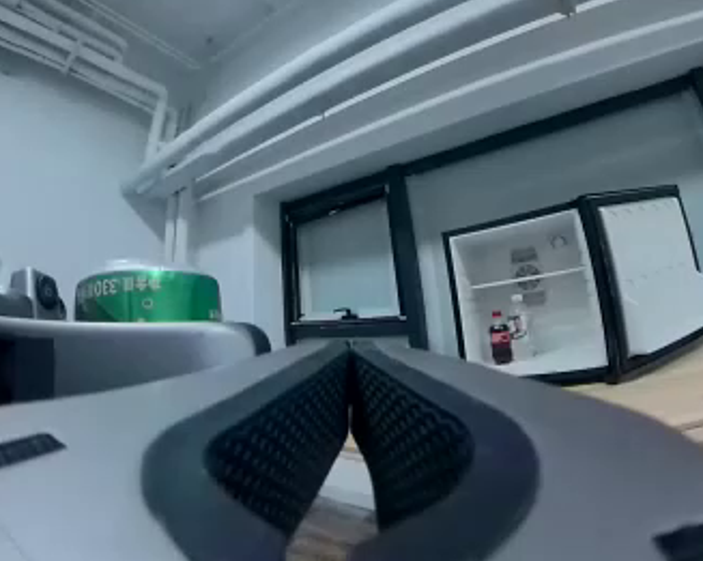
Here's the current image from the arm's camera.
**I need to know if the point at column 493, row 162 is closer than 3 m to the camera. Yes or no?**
yes

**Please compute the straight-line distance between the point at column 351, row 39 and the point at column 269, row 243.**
roughly 1.45 m

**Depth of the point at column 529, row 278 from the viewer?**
I'd estimate 0.98 m.

